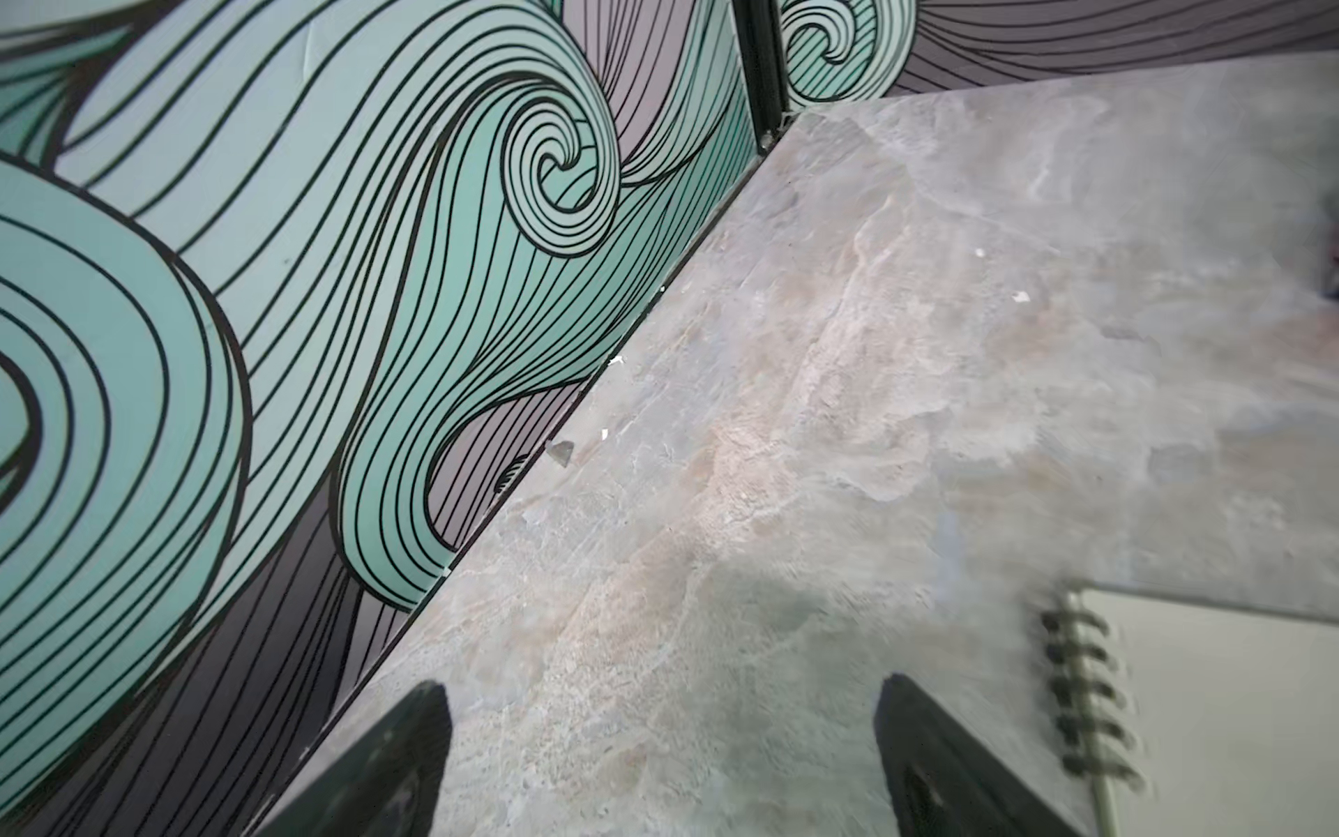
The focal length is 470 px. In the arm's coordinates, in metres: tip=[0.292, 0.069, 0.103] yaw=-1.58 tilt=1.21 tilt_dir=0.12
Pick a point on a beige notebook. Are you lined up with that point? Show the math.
Beige notebook: pixel (1197, 692)
Spot straight below the gripper: (753, 763)
Offset right in the image ≈ 0.135 m
Offset up in the image ≈ 0.010 m
Image right, in the arm's axes = (cos(yaw), sin(yaw)) = (cos(-1.58), sin(-1.58)) = (-0.009, -1.000)
Image up, in the arm's axes = (-sin(yaw), cos(yaw)) = (1.000, -0.009)
Move = offset right * image right + offset up * image up = 0.135 * (-0.009, -1.000) + 0.010 * (1.000, -0.009) = (0.009, -0.135) m
Goal = tip + move = (0.292, 0.069) + (0.009, -0.135) = (0.301, -0.066) m
Length of the move = sqrt(0.009^2 + (-0.135)^2) = 0.135 m
Lined up (within 0.02 m)? 0.135 >= 0.02, so no
